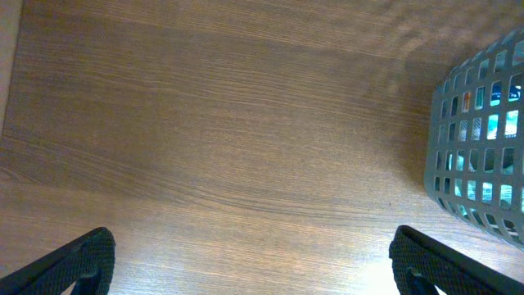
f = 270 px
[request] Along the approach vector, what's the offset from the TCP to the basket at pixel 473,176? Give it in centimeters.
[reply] That'd be 19.0 centimeters.
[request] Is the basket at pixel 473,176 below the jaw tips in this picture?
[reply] No.
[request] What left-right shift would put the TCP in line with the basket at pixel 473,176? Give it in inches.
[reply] Roughly 9.6 inches to the right for the basket at pixel 473,176.
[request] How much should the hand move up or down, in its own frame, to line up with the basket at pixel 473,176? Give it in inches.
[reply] The TCP, moving up or down in the gripper's frame to center on the basket at pixel 473,176, needs to go 3.6 inches down.
